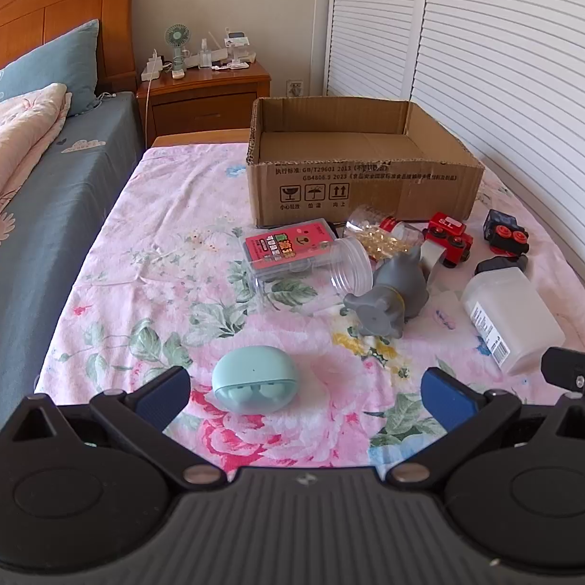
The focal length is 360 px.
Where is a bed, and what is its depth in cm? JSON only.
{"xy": [5, 218], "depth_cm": 52.3}
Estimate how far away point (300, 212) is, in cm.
35.7
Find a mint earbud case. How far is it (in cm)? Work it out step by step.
Position in the image: (254, 378)
Opposite edges: (211, 380), (299, 380)
Apparent size = 299 - 211 = 88 px
Actual size: about 5.9 cm
Depth = focal length * actual size / apparent size = 360 * 5.9 / 88 = 24.1 cm
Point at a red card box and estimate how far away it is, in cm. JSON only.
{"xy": [289, 247], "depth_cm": 32.2}
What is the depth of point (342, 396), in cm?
24.4
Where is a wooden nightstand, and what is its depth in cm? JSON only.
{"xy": [206, 90], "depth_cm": 105.7}
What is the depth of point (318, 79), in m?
1.491
